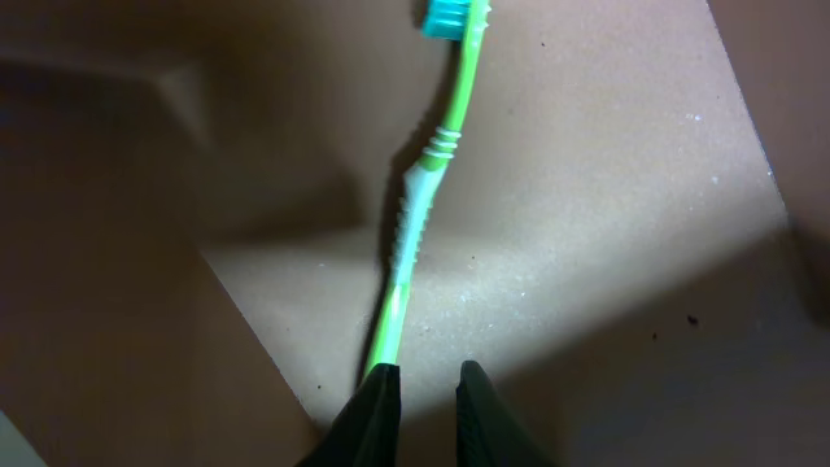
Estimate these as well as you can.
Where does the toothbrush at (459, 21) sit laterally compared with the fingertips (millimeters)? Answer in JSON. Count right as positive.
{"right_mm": 13}
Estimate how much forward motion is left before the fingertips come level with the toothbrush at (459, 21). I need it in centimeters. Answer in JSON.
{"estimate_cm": 7.2}
